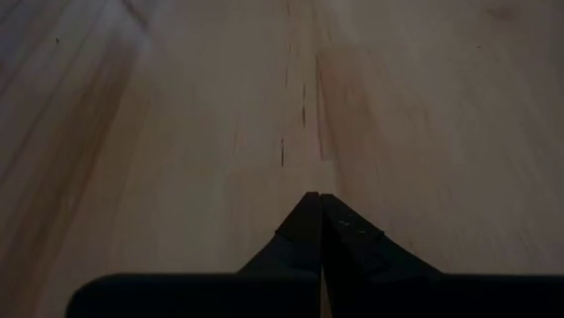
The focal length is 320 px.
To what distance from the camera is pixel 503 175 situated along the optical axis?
0.370 feet

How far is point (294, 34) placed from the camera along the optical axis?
18.6 cm

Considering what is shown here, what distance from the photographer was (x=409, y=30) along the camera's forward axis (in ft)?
0.552

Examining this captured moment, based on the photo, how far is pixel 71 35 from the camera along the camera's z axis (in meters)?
0.237

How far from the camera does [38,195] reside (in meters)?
0.153

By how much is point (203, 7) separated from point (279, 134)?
0.444 feet

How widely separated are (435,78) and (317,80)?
2.18 inches

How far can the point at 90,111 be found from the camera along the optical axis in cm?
18.2

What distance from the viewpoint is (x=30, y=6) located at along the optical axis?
280 mm

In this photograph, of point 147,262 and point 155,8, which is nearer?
point 147,262

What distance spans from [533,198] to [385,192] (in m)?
0.050

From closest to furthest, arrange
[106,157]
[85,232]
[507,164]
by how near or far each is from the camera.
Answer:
[507,164], [85,232], [106,157]

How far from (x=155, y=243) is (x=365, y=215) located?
0.081 m

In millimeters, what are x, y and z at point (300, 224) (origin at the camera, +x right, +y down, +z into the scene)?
(5, 16, 80)

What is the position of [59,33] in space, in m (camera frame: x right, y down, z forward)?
(-0.166, -0.094, 0.243)

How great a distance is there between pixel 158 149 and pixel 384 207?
0.348ft

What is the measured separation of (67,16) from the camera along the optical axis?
10.11 inches

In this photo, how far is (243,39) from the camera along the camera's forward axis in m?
0.193

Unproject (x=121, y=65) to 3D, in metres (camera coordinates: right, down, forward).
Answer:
(-0.100, -0.058, 0.202)

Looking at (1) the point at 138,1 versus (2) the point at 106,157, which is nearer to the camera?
(2) the point at 106,157

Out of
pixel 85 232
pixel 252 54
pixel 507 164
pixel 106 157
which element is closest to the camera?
pixel 507 164

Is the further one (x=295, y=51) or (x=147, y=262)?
(x=295, y=51)

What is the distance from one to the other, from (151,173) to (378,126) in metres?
0.103
